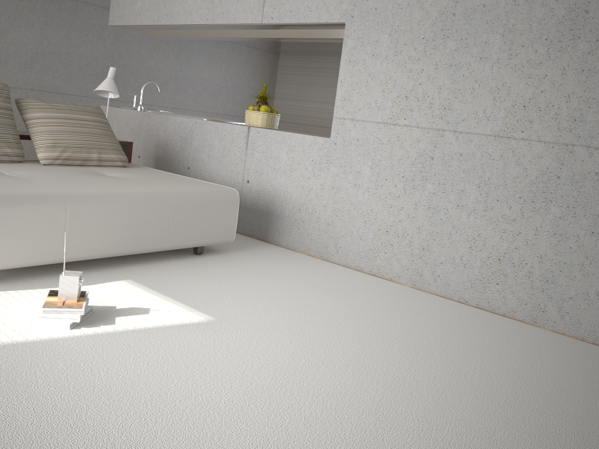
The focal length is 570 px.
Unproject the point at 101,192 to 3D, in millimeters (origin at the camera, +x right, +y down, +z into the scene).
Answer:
(-1250, -203, 3575)

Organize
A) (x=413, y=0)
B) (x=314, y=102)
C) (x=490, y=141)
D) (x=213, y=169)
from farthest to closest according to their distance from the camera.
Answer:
(x=314, y=102) > (x=213, y=169) > (x=413, y=0) > (x=490, y=141)

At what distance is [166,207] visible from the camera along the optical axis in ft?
12.9

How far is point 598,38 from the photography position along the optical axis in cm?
337

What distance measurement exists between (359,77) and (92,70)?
456cm

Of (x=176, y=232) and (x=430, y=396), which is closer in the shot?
(x=430, y=396)

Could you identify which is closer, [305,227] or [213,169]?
[305,227]

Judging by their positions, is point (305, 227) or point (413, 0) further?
point (305, 227)

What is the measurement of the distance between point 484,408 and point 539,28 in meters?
2.45

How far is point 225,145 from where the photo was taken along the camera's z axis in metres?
5.44

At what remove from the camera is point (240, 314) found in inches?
127

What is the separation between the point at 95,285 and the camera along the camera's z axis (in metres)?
3.38

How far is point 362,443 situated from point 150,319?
1.37m

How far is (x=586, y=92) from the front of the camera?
3.44 meters

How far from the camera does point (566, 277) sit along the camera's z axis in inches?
142

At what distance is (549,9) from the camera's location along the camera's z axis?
11.6 feet

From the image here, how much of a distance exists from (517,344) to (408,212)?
129cm

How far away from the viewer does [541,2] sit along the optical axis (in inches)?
140

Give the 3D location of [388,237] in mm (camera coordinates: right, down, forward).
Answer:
(686, 101, 4384)

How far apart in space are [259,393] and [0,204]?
180cm

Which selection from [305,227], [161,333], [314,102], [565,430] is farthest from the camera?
[314,102]

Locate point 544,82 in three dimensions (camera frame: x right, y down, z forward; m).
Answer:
(1.58, -0.91, 3.59)

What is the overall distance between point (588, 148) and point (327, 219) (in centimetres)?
205
